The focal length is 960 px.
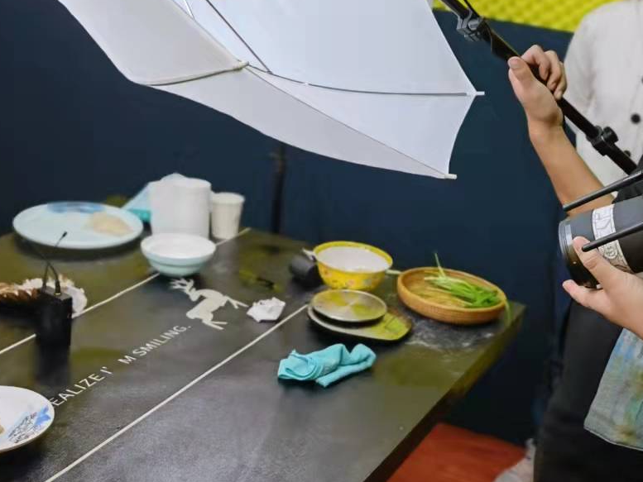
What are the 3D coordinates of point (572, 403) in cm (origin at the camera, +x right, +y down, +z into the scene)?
(47, 31, 180)

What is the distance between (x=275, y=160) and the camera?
10.8ft

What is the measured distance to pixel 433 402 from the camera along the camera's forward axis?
1920 mm

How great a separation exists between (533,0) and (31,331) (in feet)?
6.46

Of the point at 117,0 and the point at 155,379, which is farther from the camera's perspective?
the point at 155,379

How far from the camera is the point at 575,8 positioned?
10.2 feet

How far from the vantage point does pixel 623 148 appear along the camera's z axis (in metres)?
2.92

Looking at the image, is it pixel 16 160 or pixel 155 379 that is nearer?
pixel 155 379

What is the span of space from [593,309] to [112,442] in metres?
0.85

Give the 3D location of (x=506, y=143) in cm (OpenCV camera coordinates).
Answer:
(63, -33, 322)

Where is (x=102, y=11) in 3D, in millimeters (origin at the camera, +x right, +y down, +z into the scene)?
(-320, -338, 1437)

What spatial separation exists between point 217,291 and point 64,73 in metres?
2.04

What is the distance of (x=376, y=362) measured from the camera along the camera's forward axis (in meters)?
2.07

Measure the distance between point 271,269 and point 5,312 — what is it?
0.65 meters

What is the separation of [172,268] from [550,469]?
1018mm

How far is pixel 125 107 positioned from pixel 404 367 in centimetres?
227

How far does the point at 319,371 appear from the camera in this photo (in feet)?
6.42

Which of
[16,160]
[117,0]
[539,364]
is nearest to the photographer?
[117,0]

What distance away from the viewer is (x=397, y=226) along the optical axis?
11.5 ft

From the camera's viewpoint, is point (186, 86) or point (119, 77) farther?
point (119, 77)

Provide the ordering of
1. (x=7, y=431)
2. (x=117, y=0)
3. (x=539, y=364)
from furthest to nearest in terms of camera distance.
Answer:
1. (x=539, y=364)
2. (x=7, y=431)
3. (x=117, y=0)

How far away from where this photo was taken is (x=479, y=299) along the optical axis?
2.35 meters

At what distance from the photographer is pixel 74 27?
155 inches
